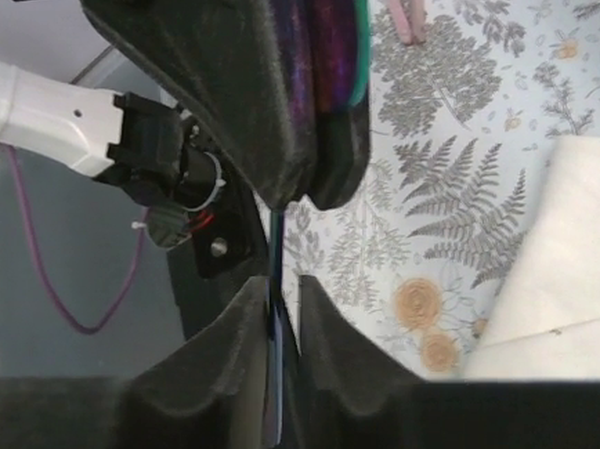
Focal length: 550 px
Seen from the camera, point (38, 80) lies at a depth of 420 mm.
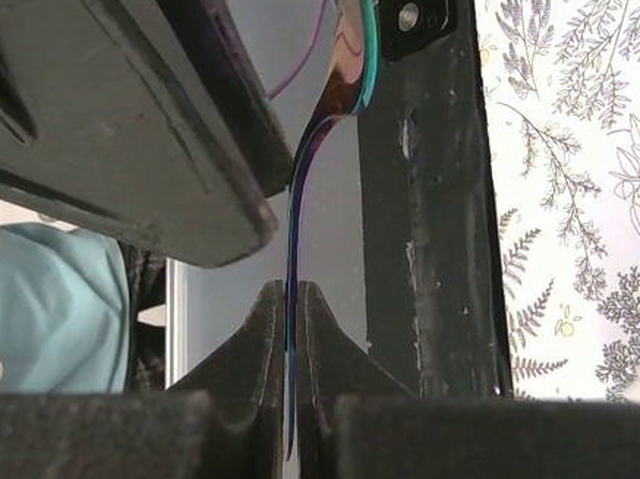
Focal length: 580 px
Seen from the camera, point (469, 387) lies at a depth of 365 mm.
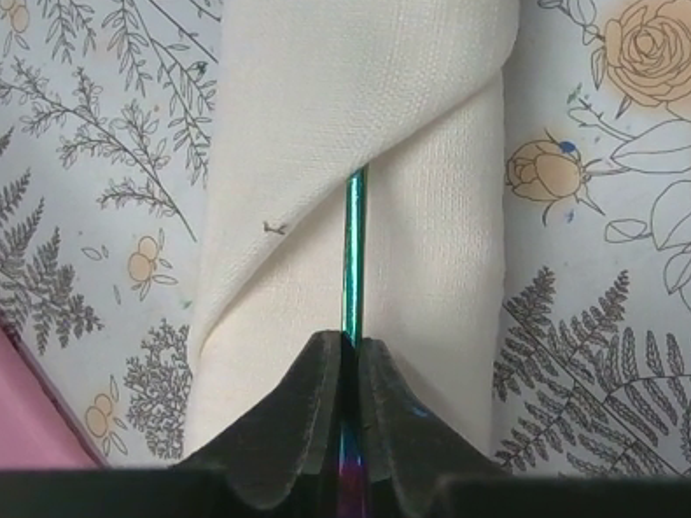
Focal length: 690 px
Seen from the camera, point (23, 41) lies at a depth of 253 mm.
